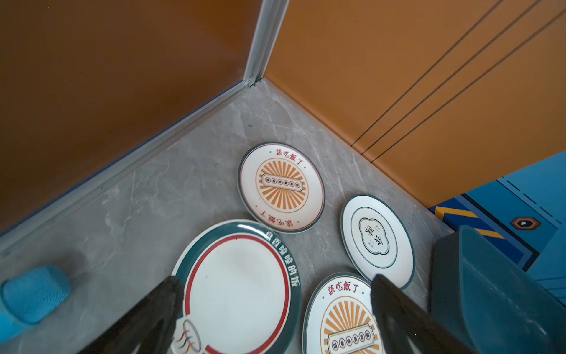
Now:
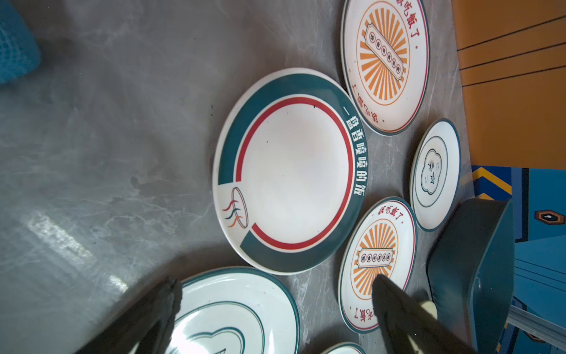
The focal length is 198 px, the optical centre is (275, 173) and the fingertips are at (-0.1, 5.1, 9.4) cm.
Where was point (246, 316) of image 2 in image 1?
out of view
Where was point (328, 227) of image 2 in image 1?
[279, 325]
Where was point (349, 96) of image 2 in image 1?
[258, 221]
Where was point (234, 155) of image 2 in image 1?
[182, 297]
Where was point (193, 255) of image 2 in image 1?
out of view
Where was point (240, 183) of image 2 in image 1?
[190, 315]
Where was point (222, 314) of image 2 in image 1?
out of view
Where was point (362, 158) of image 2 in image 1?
[287, 256]
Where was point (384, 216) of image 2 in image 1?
[340, 294]
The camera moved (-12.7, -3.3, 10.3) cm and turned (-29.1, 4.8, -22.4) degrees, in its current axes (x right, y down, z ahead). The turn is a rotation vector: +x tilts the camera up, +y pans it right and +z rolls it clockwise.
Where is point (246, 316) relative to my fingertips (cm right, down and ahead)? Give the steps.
Same point in image 1: out of view, so can't triangulate
Depth by eye ≈ 18.3 cm
Right of the camera ≈ -2.8 cm
Down from the camera ≈ 12.3 cm
From the fingertips = (right, down, depth) − fingertips = (-2.8, 12.3, 18.3) − (-0.1, 5.1, 9.4) = (-2.7, 7.2, 8.9) cm
Would the fingertips close on that exact spot? no
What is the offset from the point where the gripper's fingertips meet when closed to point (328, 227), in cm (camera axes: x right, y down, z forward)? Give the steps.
Same point in image 1: (279, 325)
Lens distortion: small
With the camera's turn undone = (279, 325) rotated by (29.1, -4.8, 22.4) degrees = (233, 195)
Disparity in x = 233 − 328 = -95 px
Pixels from centre = 233 − 275 = -42 px
Depth = (focal length × move right − pixels from centre × move ahead) ÷ disparity = (198 × (-12.7) − (-42) × 10.3) ÷ (-95) = (-2514.6 − (-432.6)) ÷ (-95) = -2082 ÷ (-95) = 21.9 cm
Right of the camera ≈ 5.9 cm
Down from the camera ≈ 5.6 cm
From the fingertips = (right, down, depth) − fingertips = (5.9, 5.6, 21.9) − (-0.1, 5.1, 9.4) = (6.0, 0.5, 12.5) cm
Would the fingertips close on that exact spot? no
